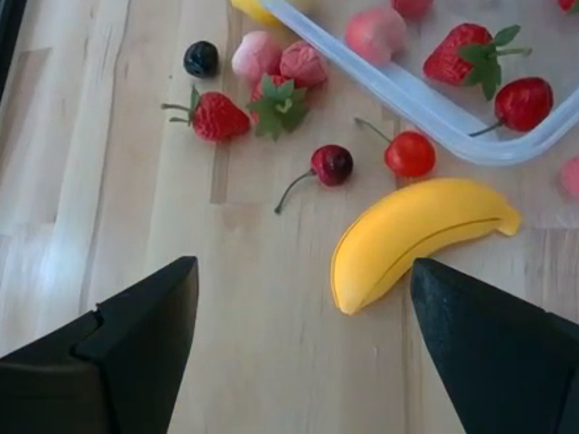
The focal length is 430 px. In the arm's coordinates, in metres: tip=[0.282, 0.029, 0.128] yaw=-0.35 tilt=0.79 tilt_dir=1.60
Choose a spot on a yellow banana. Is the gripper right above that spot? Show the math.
Yellow banana: pixel (422, 238)
Spot straight below the gripper: (374, 320)
Error right in the picture ≈ 0.028 m
Error up in the picture ≈ 0.033 m
Picture right, in the arm's axes = (cos(yaw), sin(yaw)) = (cos(-0.35), sin(-0.35)) = (0.939, -0.343)
Picture up, in the arm's axes = (-sin(yaw), cos(yaw)) = (0.343, 0.939)
Move = error right × picture right + error up × picture up = 0.028 × (0.939, -0.343) + 0.033 × (0.343, 0.939) = (0.038, 0.021) m
Target = tip + move = (0.282, 0.029) + (0.038, 0.021) = (0.320, 0.050) m
Distance to move = √(0.038² + 0.021²) = 0.043 m
Lined up (within 0.02 m)? 0.043 ≥ 0.02, so no
